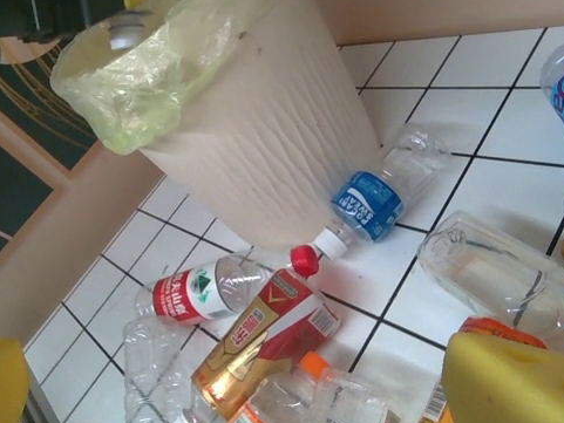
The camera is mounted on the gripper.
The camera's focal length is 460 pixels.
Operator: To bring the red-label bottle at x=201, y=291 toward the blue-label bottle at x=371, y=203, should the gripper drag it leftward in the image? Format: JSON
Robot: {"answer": "no"}
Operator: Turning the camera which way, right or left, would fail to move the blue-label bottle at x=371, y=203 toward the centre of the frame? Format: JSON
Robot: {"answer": "left"}
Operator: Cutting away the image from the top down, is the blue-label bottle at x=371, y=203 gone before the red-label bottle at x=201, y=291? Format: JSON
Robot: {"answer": "yes"}
